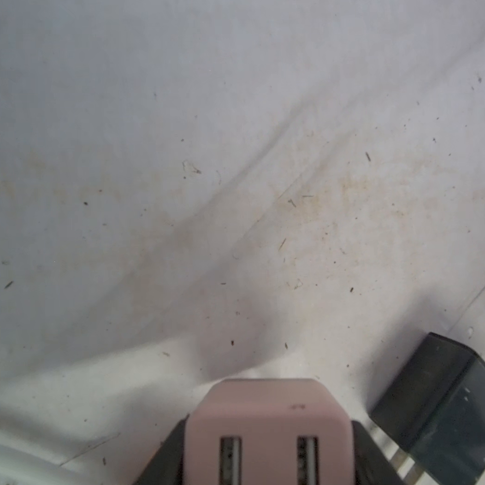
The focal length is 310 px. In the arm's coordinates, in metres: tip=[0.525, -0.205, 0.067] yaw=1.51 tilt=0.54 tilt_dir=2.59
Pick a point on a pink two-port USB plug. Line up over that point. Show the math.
Pink two-port USB plug: at (269, 468)
Spot straight below the gripper: (274, 439)
Gap right in the image ≈ -0.008 m
Gap up in the image ≈ 0.007 m, after correcting for the viewing angle (in raw pixels, the point is below the landing spot)
Image right, in the arm's axes = (cos(yaw), sin(yaw)) = (cos(1.51), sin(1.51)) = (0.061, 0.998)
Image up, in the arm's axes = (-sin(yaw), cos(yaw)) = (-0.998, 0.061)
Move = gap right × image right + gap up × image up = -0.008 × (0.061, 0.998) + 0.007 × (-0.998, 0.061) = (-0.007, -0.008) m
Goal = tip + move = (0.525, -0.205) + (-0.007, -0.008) = (0.518, -0.213) m
Distance to move = √((-0.007)² + (-0.008)²) = 0.011 m
Lined up before the move (within 0.02 m)? 0.011 < 0.02, so yes
